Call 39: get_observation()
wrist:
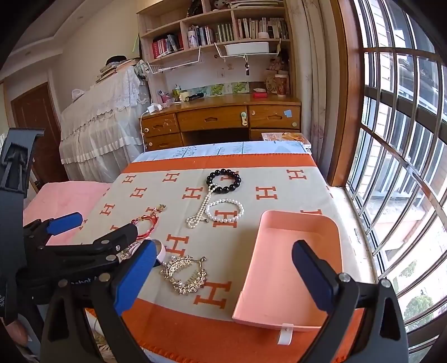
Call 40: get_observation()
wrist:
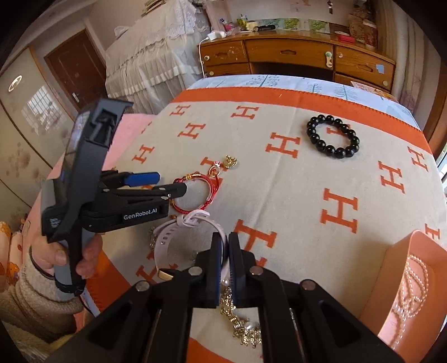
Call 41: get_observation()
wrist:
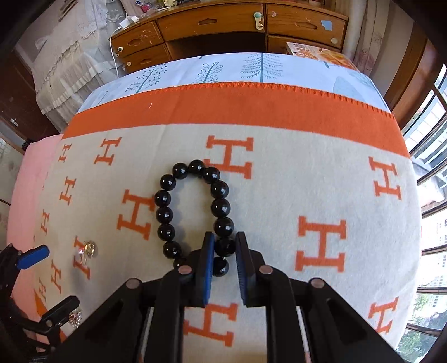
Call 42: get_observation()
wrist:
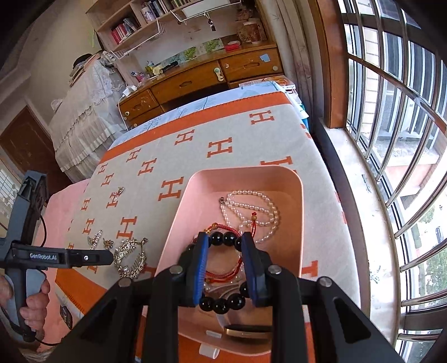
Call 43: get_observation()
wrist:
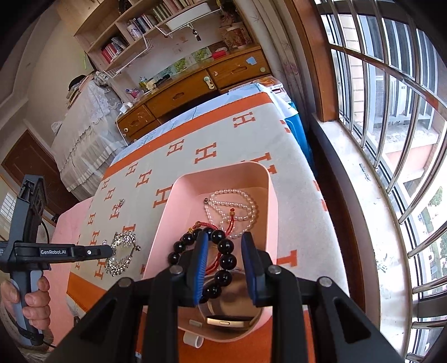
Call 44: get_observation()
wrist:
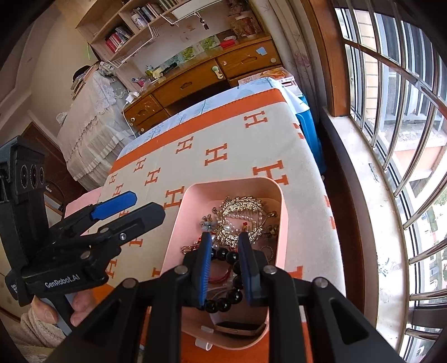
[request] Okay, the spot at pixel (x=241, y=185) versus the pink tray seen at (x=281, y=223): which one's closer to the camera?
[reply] pink tray seen at (x=281, y=223)
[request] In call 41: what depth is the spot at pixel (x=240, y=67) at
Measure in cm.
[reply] 20.7
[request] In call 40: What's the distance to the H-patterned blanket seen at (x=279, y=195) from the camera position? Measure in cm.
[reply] 18.7
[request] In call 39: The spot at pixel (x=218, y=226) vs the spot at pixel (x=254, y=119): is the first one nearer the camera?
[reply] Yes.
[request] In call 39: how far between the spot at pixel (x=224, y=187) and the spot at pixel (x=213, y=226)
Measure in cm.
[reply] 10.3
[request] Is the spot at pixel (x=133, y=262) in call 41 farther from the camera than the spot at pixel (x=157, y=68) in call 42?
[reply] No.
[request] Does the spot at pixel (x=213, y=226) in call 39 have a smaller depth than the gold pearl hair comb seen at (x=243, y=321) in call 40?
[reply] No.
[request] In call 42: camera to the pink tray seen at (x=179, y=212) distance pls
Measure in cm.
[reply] 18.0
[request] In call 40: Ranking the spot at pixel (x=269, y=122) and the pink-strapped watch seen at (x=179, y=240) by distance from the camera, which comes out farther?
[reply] spot at pixel (x=269, y=122)
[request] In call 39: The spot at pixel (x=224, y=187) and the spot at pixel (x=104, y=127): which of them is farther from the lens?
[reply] spot at pixel (x=104, y=127)
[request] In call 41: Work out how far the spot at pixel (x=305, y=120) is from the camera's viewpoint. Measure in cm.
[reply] 15.6
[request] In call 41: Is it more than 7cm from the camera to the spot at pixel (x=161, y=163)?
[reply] Yes.
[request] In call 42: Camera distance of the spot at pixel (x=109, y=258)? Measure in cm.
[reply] 15.9
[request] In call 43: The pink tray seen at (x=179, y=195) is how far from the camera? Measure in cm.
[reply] 22.4
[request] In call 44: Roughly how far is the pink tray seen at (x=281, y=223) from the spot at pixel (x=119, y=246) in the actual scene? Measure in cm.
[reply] 13.2
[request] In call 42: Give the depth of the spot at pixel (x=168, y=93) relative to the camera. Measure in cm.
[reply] 93.8
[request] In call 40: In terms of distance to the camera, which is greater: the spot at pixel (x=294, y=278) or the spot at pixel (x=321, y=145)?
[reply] spot at pixel (x=321, y=145)
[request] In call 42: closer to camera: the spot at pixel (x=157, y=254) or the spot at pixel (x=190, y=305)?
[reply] spot at pixel (x=190, y=305)
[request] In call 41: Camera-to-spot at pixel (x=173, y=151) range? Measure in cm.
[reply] 16.9
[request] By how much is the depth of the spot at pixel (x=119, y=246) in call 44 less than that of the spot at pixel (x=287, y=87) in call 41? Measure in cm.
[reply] 8.2
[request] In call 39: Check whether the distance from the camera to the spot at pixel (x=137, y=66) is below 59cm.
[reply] No.
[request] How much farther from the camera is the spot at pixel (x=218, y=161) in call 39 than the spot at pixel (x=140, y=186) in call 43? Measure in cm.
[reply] 15.0
